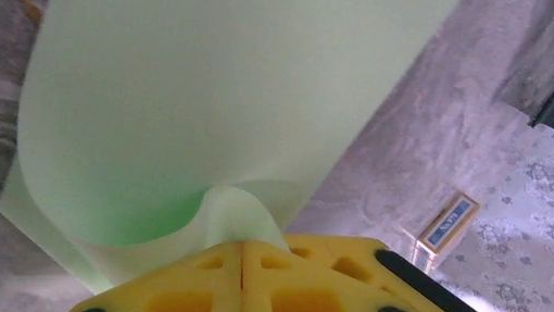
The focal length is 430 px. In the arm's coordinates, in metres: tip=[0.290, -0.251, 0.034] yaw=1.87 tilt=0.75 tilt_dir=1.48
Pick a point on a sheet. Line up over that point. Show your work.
Sheet: at (262, 27)
Where the gripper would land: (191, 213)
Error right in the image ≈ 0.019 m
Error up in the image ≈ 0.045 m
Image right, in the arm's axes = (cos(yaw), sin(yaw)) = (cos(1.87), sin(1.87)) = (-0.295, 0.956)
Image up, in the arm's axes = (-sin(yaw), cos(yaw)) = (-0.956, -0.295)
Move = error right × image right + error up × image up = 0.019 × (-0.295, 0.956) + 0.045 × (-0.956, -0.295) = (-0.049, 0.005) m
Goal = tip + move = (0.290, -0.251) + (-0.049, 0.005) = (0.241, -0.246) m
Length of the move = √((-0.049)² + 0.005²) = 0.049 m
Lined up already (within 0.02 m)? 0.049 ≥ 0.02, so no
